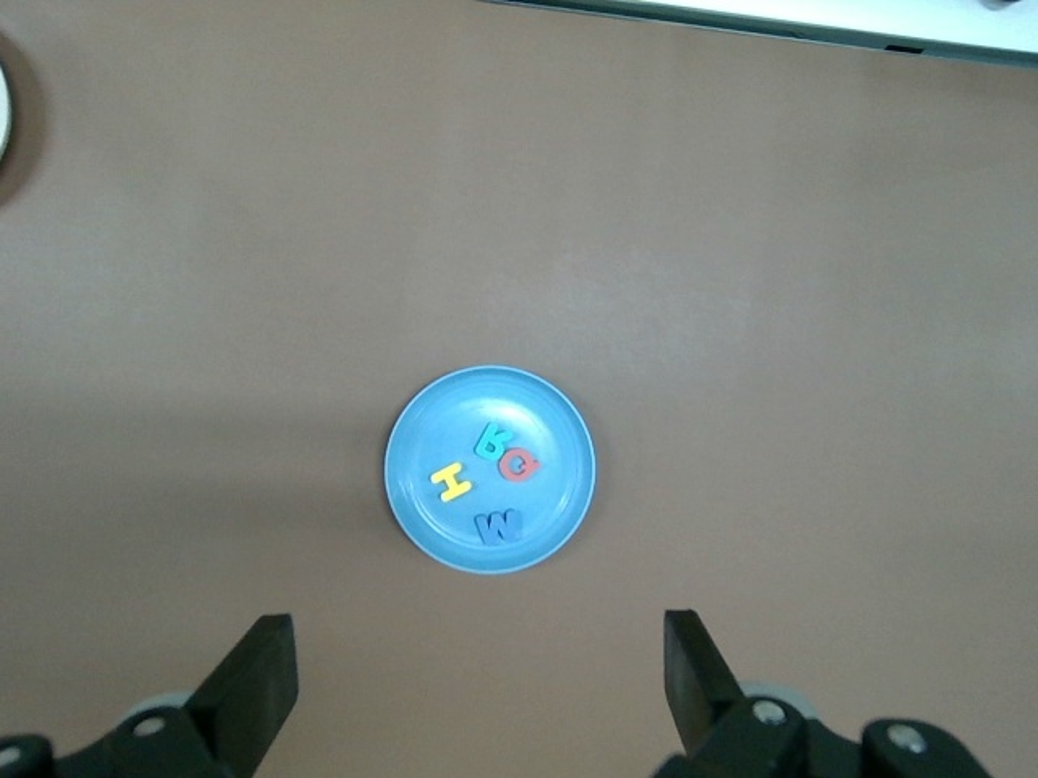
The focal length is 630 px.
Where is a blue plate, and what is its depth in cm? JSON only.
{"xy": [488, 453], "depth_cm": 60.0}
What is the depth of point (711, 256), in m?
0.610
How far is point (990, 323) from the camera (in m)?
0.625
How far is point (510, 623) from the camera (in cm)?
61.8
